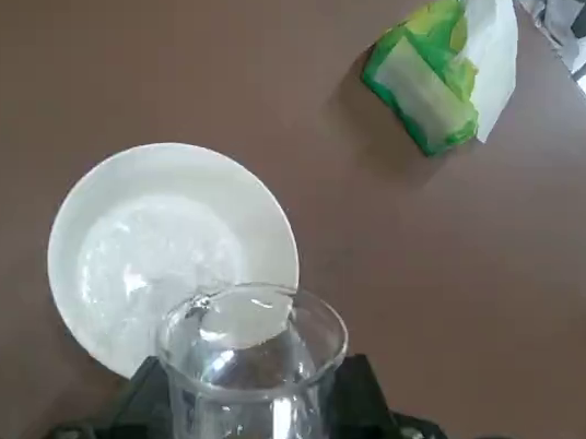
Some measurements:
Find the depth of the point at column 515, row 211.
about 41.4 cm
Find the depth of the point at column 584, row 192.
about 48.8 cm
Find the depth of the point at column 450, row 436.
about 29.6 cm
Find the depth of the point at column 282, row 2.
about 35.2 cm
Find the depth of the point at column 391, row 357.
about 29.3 cm
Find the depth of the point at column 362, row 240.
about 31.4 cm
